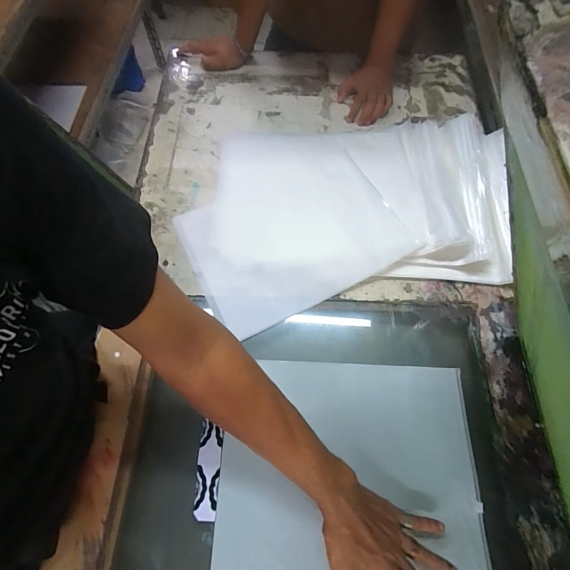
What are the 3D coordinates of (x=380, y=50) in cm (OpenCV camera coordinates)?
(23.4, -57.1, 81.1)

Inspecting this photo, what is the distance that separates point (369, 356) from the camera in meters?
0.521

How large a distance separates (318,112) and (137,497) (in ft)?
2.541

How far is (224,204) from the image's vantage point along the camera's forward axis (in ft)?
2.083

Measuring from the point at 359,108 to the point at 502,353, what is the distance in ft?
1.785

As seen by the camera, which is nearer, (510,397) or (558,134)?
(558,134)

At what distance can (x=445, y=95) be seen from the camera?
0.737m

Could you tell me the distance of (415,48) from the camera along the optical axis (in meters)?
0.782

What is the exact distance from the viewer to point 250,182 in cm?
64.9

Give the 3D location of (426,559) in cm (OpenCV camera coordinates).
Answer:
(16.7, 32.5, 39.4)

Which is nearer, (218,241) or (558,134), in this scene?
(558,134)

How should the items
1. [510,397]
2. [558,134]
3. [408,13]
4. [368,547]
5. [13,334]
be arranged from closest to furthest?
[558,134]
[13,334]
[368,547]
[510,397]
[408,13]

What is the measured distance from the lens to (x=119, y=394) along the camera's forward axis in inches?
19.57

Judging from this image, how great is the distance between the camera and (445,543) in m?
0.425

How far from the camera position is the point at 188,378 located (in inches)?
12.90

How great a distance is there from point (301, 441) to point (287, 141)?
1.866 feet

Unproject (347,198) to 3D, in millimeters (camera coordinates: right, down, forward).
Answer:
(115, -161, 618)

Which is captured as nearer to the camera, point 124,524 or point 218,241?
point 124,524

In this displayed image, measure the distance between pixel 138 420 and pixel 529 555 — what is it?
0.549 meters

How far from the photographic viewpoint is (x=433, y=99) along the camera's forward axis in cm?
73.7

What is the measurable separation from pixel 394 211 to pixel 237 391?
426 mm

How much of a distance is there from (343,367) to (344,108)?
0.567 metres

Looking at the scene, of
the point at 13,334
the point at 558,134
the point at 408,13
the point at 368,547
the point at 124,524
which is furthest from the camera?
the point at 408,13
